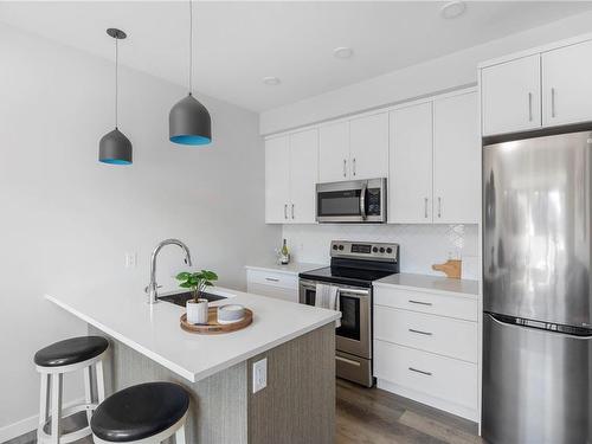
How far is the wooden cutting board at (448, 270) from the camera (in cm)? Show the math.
Endpoints: (431, 267), (461, 267)
Real size ≈ 26.0 cm
Size in pixels = 461 − 431 = 30 px
Focal length ≈ 330 px
Distance from the camera = focal length × real size / size in pixels = 330 × 26.0 / 30 = 286.0 cm
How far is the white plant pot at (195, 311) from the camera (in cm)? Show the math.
Endpoints: (198, 298), (198, 324)
Real size ≈ 11.9 cm
Size in pixels = 324 − 298 = 26 px
Distance from the camera = focal length × real size / size in pixels = 330 × 11.9 / 26 = 151.0 cm
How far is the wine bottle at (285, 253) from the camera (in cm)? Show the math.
Endpoints: (285, 238), (285, 264)
Real size ≈ 31.0 cm
Size in pixels = 264 − 238 = 26 px
Distance from the camera = focal length × real size / size in pixels = 330 × 31.0 / 26 = 393.5 cm
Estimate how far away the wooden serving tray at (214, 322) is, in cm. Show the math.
Endpoints: (179, 321), (253, 318)
Real size ≈ 33.0 cm
Size in pixels = √((253 − 179)² + (321 − 318)²) = 74 px
Distance from the camera = focal length × real size / size in pixels = 330 × 33.0 / 74 = 147.2 cm
